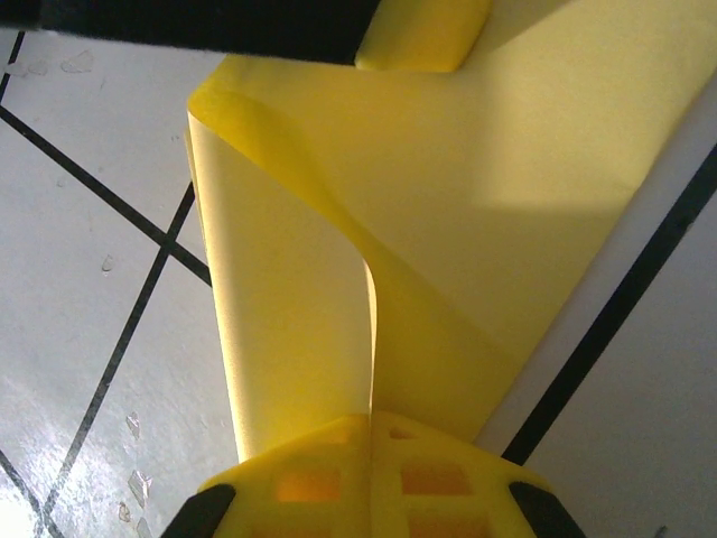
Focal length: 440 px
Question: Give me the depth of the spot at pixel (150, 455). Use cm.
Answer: Roughly 12.3 centimeters.

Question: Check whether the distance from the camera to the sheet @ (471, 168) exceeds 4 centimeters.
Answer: Yep.

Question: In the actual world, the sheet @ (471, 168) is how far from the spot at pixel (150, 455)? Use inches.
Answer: Roughly 4.5 inches.

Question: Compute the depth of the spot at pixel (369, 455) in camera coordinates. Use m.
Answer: Roughly 0.071 meters.

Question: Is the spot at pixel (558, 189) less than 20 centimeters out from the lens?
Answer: Yep.

